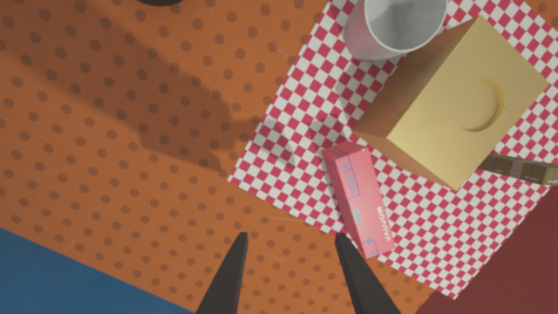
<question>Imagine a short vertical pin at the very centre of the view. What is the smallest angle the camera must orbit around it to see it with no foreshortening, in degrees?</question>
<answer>about 77°</answer>
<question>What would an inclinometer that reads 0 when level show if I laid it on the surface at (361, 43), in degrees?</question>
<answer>about 85°</answer>
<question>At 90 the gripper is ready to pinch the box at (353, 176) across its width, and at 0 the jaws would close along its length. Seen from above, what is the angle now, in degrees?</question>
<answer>about 69°</answer>
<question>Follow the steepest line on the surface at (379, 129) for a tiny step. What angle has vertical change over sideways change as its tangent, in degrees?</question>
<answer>about 90°</answer>
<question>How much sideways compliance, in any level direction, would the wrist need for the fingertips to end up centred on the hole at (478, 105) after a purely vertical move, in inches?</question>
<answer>about 7 inches</answer>
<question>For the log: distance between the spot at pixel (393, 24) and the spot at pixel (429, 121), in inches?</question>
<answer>about 4 inches</answer>
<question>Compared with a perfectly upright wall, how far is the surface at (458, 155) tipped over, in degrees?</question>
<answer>about 90°</answer>
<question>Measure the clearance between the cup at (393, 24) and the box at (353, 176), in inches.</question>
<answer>about 3 inches</answer>
